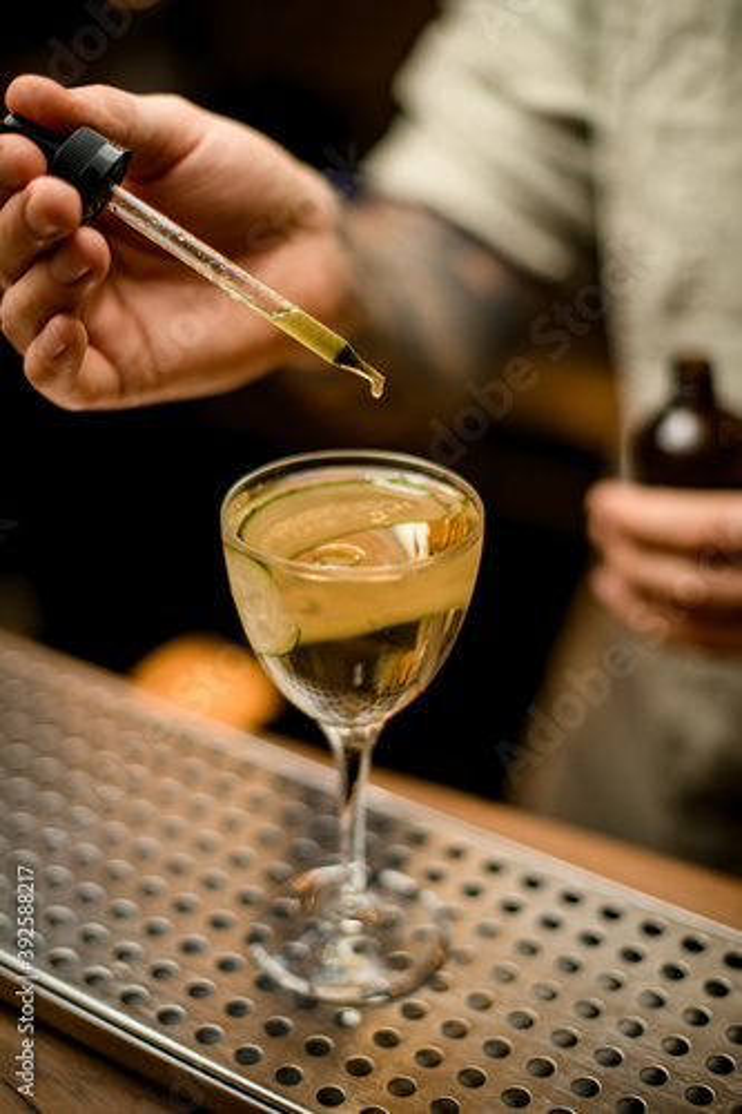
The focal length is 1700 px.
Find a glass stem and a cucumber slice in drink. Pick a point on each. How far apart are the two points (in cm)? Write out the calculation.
Glass stem: at (353, 798), depth ≈ 53.4 cm
Cucumber slice in drink: at (335, 513), depth ≈ 51.2 cm
Gap in the image plane ≈ 8.9 cm
Depth gap = 53.4 - 51.2 = 2.2 cm
Straight-line distance = √(gap in the image plane² + depth gap²) = √(8.9² + 2.2²) = 9.2 cm
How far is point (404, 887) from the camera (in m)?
0.561
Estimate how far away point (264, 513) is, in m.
0.510
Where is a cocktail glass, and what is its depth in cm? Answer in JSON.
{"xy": [350, 669], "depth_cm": 47.7}
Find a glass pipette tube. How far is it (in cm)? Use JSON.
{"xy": [241, 286], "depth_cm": 44.7}
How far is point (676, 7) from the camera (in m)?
0.700
